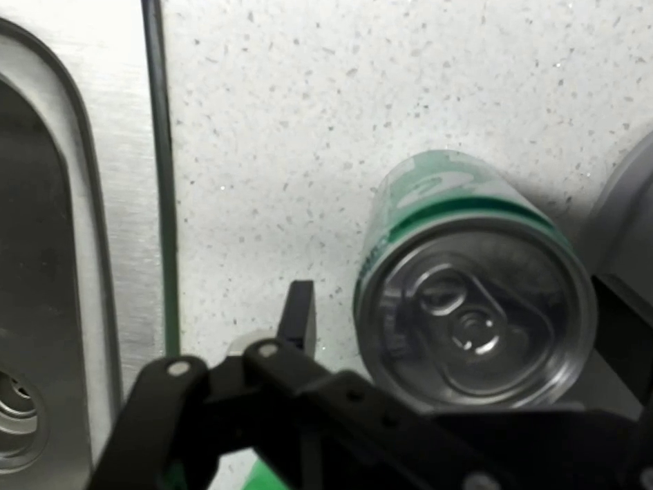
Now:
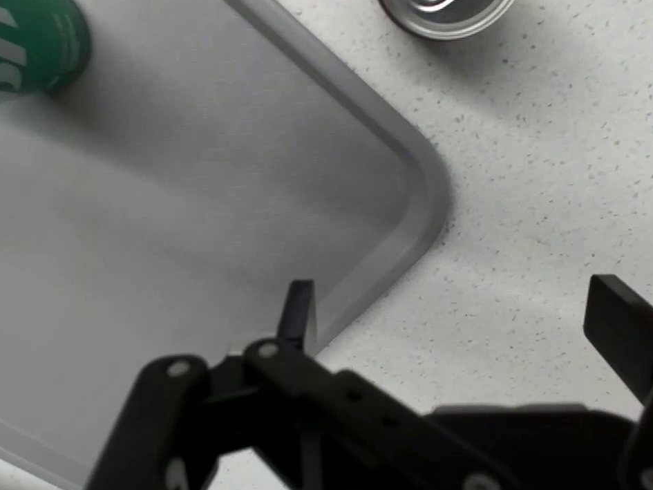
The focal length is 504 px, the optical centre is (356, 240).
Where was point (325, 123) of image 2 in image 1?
out of view
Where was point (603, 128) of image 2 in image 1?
out of view
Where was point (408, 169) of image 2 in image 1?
out of view
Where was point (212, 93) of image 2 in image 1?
out of view
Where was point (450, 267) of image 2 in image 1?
out of view
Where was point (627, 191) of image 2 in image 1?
out of view
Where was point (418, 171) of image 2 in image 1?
out of view
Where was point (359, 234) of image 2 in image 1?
out of view
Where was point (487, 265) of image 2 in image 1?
out of view
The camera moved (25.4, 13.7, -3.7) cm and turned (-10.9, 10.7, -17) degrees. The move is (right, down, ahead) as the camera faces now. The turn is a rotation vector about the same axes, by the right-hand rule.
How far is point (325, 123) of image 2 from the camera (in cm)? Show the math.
Same point in image 1: out of view, so can't triangulate
Depth by eye ≈ 30.0 cm
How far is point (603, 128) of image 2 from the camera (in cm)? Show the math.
Same point in image 1: out of view, so can't triangulate
Depth by eye ≈ 30.2 cm
